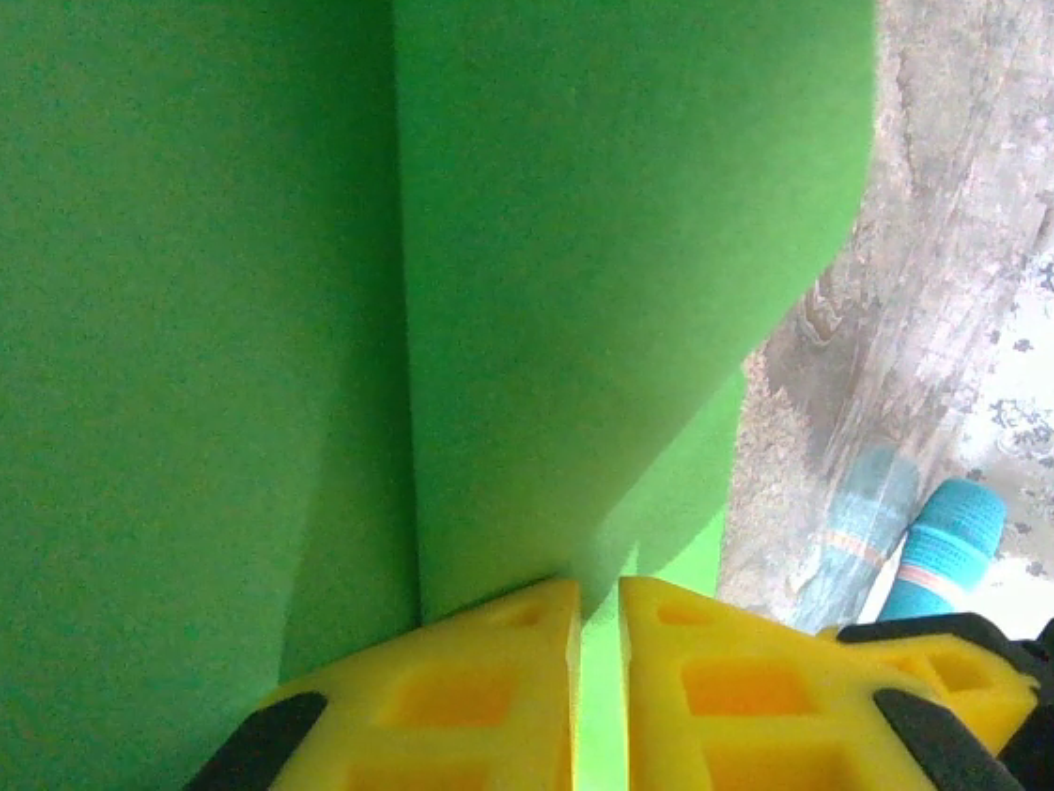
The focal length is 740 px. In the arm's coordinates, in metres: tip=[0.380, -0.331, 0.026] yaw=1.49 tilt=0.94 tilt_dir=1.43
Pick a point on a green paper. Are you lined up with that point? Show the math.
Green paper: at (192, 448)
Going straight down, the gripper lands at: (542, 588)
Error right in the picture ≈ -0.037 m
Error up in the picture ≈ 0.044 m
Picture right, in the arm's axes = (cos(yaw), sin(yaw)) = (cos(1.49), sin(1.49)) = (0.081, 0.997)
Picture up, in the arm's axes = (-sin(yaw), cos(yaw)) = (-0.997, 0.081)
Move = error right * picture right + error up * picture up = -0.037 * (0.081, 0.997) + 0.044 * (-0.997, 0.081) = (-0.047, -0.033) m
Target = tip + move = (0.380, -0.331) + (-0.047, -0.033) = (0.333, -0.364) m
Length of the move = sqrt((-0.047)^2 + (-0.033)^2) = 0.057 m
Lined up (within 0.02 m)? 0.057 >= 0.02, so no
